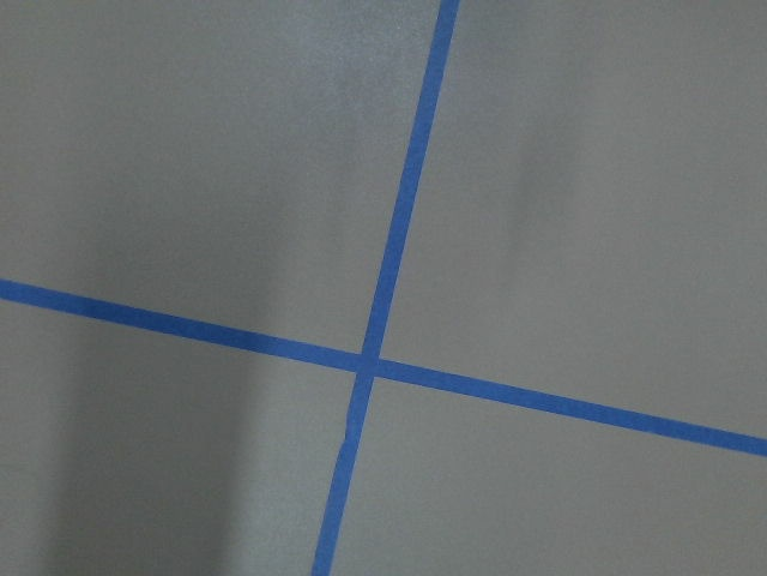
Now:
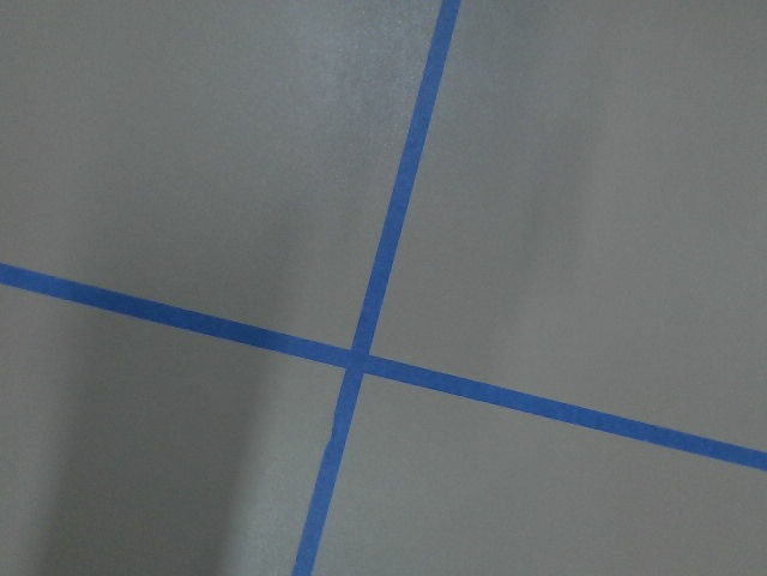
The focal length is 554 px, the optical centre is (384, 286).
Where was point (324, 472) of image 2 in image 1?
[338, 472]
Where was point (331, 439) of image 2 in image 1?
[344, 441]
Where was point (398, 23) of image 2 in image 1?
[397, 29]
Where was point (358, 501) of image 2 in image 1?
[373, 499]
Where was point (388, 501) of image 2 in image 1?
[402, 498]
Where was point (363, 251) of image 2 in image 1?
[370, 258]
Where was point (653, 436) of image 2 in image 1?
[655, 426]
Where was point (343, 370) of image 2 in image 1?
[354, 374]
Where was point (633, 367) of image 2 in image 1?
[635, 361]
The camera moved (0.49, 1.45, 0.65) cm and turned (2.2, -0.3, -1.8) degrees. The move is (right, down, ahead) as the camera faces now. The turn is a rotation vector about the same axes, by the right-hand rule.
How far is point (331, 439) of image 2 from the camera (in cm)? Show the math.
Match in image 1: (344, 441)
Lens distortion: small
Corrected for the turn = (344, 441) rotated by (-2.2, 0.3, 1.8) degrees = (341, 463)
Disparity in y = 463 − 439 = 24 px
Pixels from centre = 463 − 286 = 177 px
Depth = (focal length × move down − pixels from centre × move ahead) / disparity = (554 × 1.45 − 177 × 0.65) / 24 = (803.3 − 115.05) / 24 = 688.25 / 24 = 28.7 cm
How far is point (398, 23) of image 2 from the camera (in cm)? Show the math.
Match in image 1: (397, 29)
Lens distortion: small
Corrected for the turn = (397, 29) rotated by (-2.2, 0.3, 1.8) degrees = (407, 55)
Disparity in y = 55 − 23 = 32 px
Pixels from centre = 55 − 286 = -231 px
Depth = (focal length × move down − pixels from centre × move ahead) / disparity = (554 × 1.45 − (-231) × 0.65) / 32 = (803.3 − (-150.15)) / 32 = 953.45 / 32 = 29.8 cm
